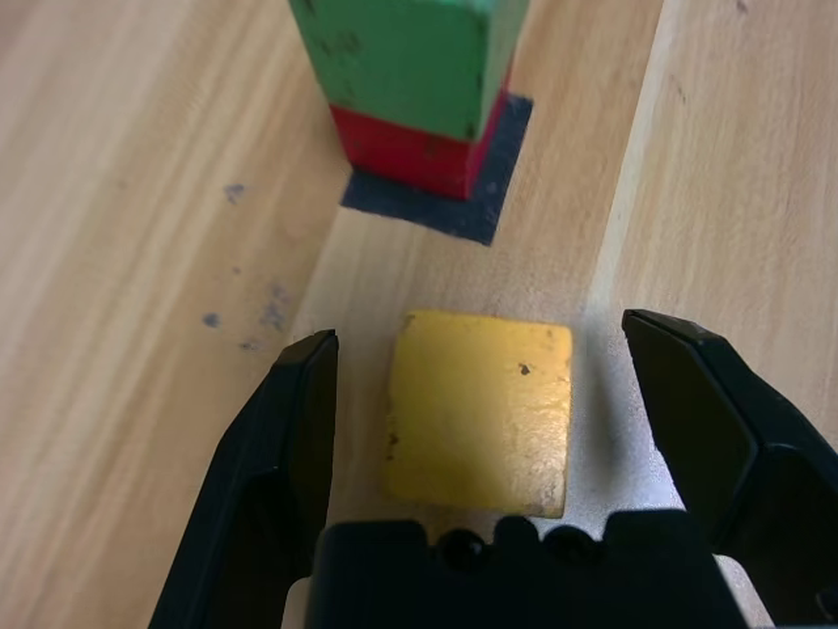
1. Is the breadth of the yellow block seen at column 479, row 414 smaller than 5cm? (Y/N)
Y
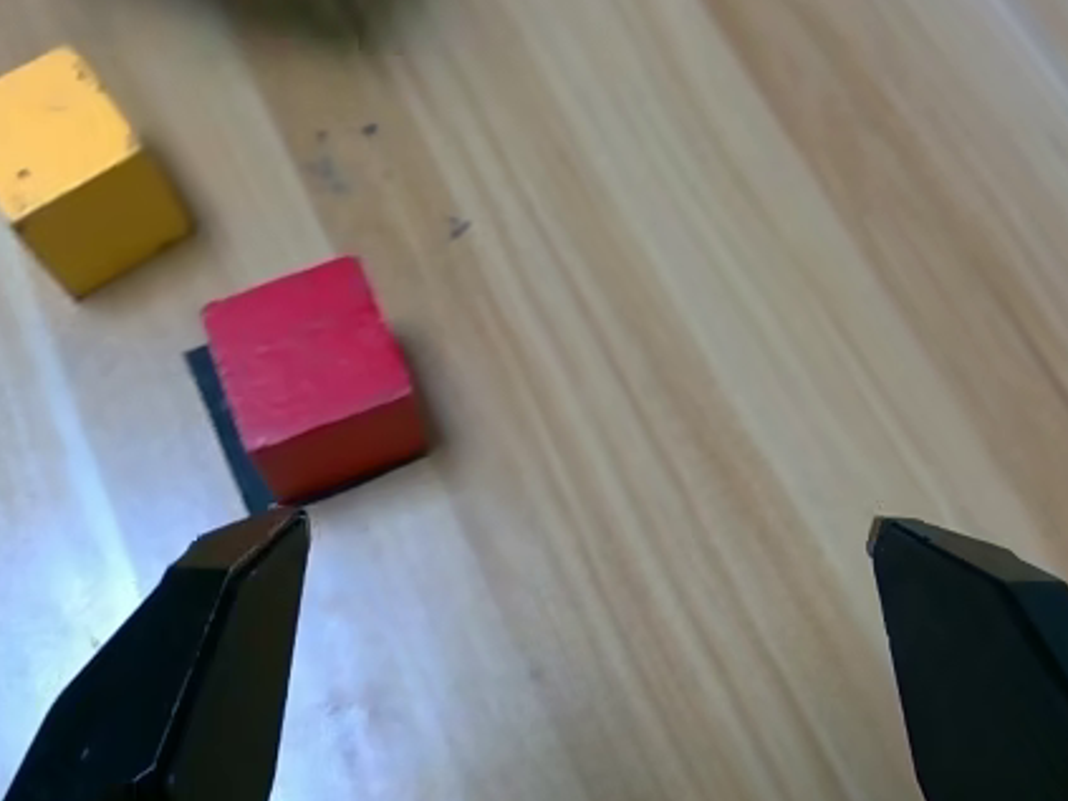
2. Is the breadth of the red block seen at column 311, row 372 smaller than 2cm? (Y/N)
N
